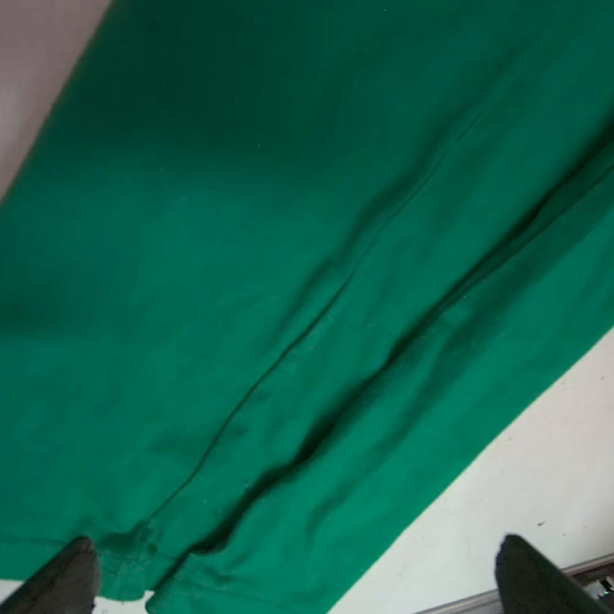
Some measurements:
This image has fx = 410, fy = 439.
Prompt: distance left right from fingers to the green t-shirt seen at (279, 289)?
Response: The sideways correction needed to align the end effector with the green t-shirt seen at (279, 289) is 0.4 centimeters to the left.

Prompt: Say whether I should move up or down, in my camera's view, to point at the green t-shirt seen at (279, 289).
Response: Pointing the TCP at the green t-shirt seen at (279, 289) means moving it in the image up.

Prompt: What's the approach-axis offset to the green t-shirt seen at (279, 289) from the fingertips?
Response: The forward offset of the green t-shirt seen at (279, 289) from the gripper's fingertips along the gripper's pointing direction is 7.1 centimeters.

